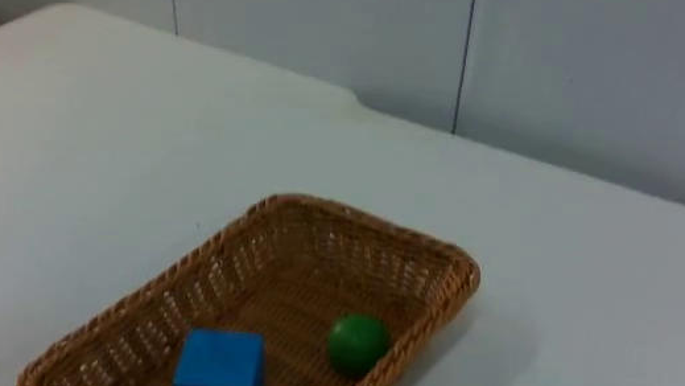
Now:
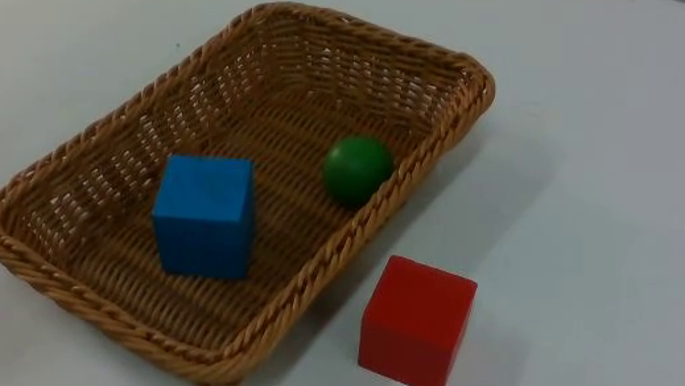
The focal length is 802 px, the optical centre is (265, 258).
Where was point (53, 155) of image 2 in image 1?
[86, 327]
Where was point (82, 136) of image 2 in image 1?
[112, 310]
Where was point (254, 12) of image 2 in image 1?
[267, 202]
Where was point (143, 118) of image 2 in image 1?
[166, 293]
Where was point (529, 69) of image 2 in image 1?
[513, 254]
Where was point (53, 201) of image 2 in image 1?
[82, 368]
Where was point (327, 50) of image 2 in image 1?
[332, 235]
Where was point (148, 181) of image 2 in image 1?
[168, 349]
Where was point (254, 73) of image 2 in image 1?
[266, 253]
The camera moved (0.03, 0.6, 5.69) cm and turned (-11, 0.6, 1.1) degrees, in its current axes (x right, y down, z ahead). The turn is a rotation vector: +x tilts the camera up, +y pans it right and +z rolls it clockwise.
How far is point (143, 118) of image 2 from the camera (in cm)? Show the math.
In image 1: (166, 293)
Lens distortion: small
Corrected for the turn = (166, 293) rotated by (11, -0.6, -1.1) degrees = (156, 140)
Parallax in y = 140 - 118 = 22 px
Pixels from centre = 140 - 258 = -118 px
Depth = (focal length * move down - pixels from centre * move ahead) / parallax = (802 * 0.6 - (-118) * 5.69) / 22 = (481.2 - (-671.42)) / 22 = 1152.62 / 22 = 52.4 cm
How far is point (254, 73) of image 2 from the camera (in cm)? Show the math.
In image 1: (266, 253)
Lens distortion: small
Corrected for the turn = (266, 253) rotated by (11, -0.6, -1.1) degrees = (256, 97)
Parallax in y = 97 - 73 = 24 px
Pixels from centre = 97 - 258 = -161 px
Depth = (focal length * move down - pixels from centre * move ahead) / parallax = (802 * 0.6 - (-161) * 5.69) / 24 = (481.2 - (-916.09)) / 24 = 1397.29 / 24 = 58.2 cm
